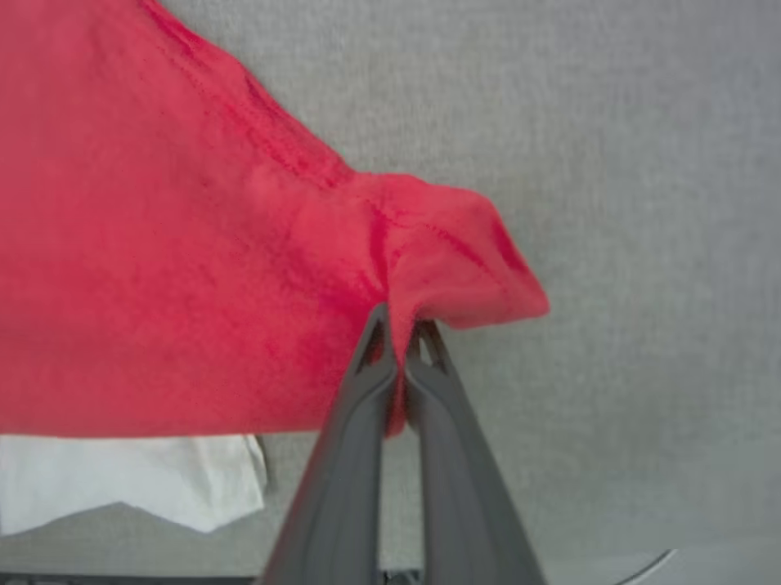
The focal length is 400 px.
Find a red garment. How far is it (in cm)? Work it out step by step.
Location: (145, 254)
Edge pixels: (210, 44), (210, 433)
Apparent span = 433 - 44 = 389 px
Real span ~ 15.2 cm
Distance from the camera = focal length * real span / apparent span = 400 * 15.2 / 389 = 15.6 cm
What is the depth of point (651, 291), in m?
0.152
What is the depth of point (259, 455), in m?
0.157
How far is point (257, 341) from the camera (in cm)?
15.9
